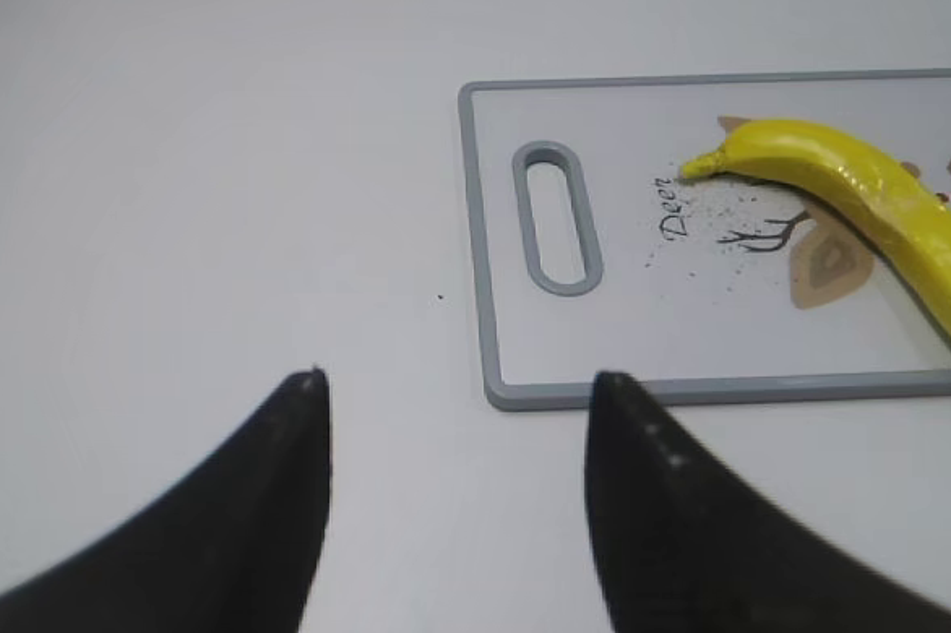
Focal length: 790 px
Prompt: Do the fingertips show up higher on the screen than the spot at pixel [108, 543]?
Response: yes

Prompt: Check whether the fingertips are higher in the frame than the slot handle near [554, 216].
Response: no

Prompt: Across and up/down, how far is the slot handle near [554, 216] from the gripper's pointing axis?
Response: right: 58mm; down: 82mm

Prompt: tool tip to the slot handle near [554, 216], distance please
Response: about 335mm

